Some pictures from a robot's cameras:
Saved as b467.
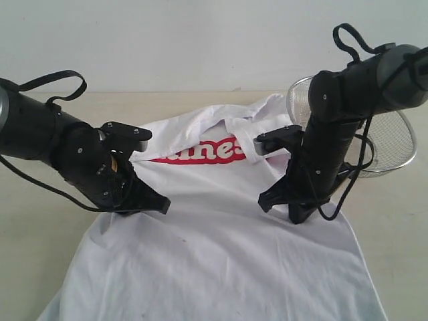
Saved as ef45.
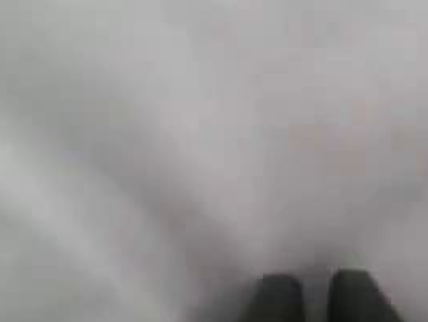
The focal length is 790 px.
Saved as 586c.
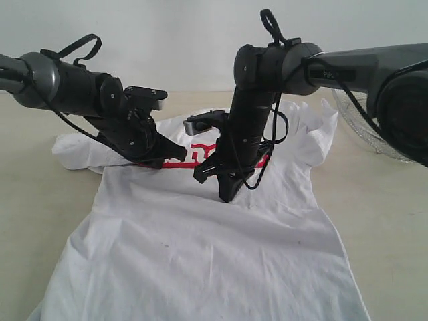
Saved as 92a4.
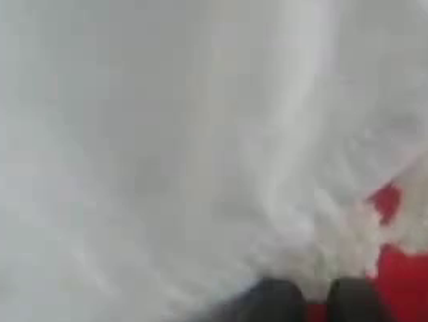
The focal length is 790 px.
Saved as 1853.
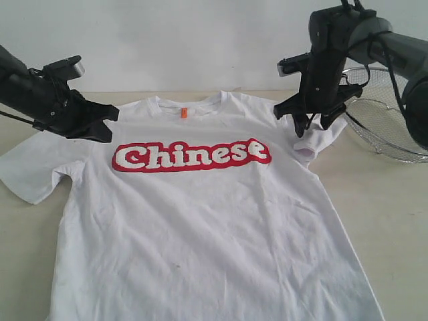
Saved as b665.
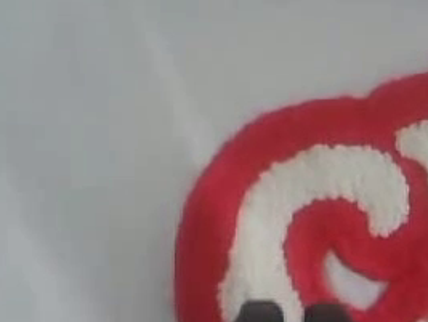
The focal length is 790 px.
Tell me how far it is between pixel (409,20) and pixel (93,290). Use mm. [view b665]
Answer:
104 millimeters
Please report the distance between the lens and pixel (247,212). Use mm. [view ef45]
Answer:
122 millimeters
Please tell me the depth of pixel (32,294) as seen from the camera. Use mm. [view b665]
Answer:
164 millimeters
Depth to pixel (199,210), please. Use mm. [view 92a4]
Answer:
122 millimeters
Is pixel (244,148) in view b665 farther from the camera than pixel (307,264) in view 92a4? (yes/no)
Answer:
yes
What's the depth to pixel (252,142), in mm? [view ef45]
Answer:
121 millimeters
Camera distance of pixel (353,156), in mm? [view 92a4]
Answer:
123 millimeters
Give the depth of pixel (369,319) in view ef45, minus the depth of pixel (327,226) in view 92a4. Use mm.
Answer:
-23 millimeters
